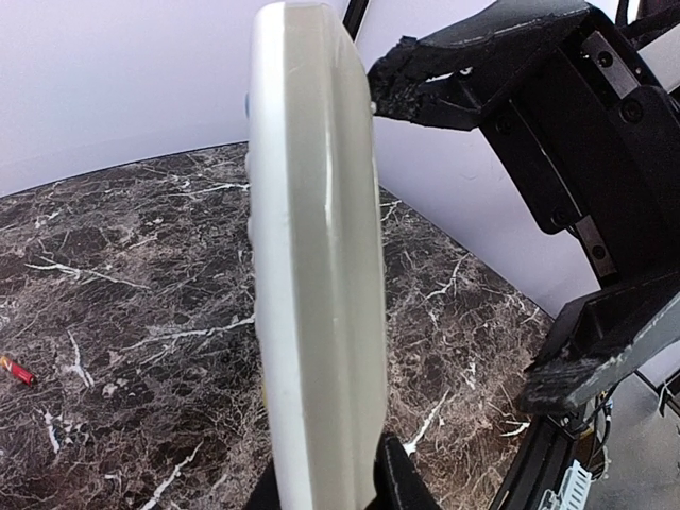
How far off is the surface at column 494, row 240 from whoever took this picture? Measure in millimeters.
about 694 mm
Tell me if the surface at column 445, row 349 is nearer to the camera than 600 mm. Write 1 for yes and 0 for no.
1
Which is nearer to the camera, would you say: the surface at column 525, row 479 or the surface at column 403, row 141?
the surface at column 525, row 479
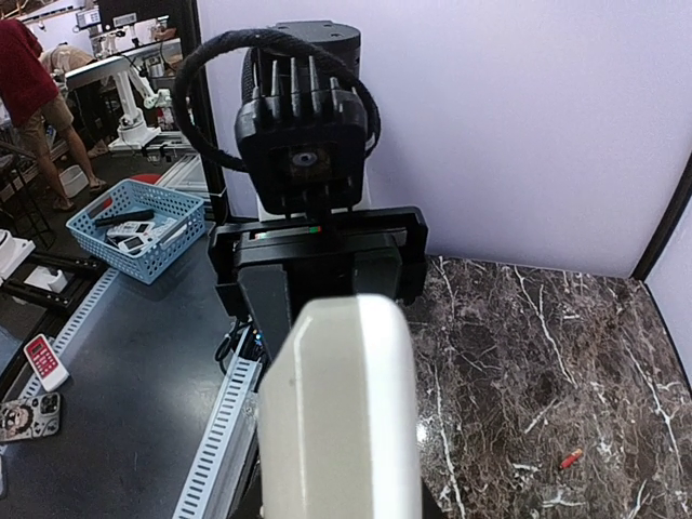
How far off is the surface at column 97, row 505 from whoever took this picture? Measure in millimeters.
about 52 mm
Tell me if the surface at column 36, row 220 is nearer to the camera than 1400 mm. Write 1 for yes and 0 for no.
0
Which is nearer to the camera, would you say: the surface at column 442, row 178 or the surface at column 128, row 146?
the surface at column 442, row 178
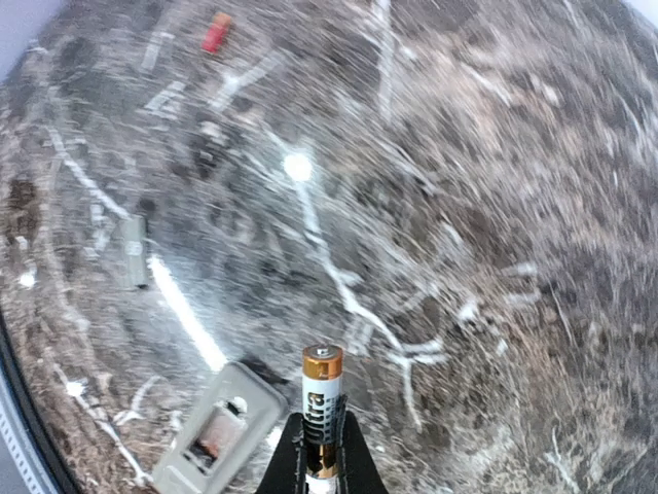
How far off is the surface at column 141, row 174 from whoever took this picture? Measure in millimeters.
about 263 mm
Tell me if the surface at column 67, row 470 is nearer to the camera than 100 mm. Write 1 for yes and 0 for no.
0
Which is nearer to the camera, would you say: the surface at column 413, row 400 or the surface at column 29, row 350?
the surface at column 413, row 400
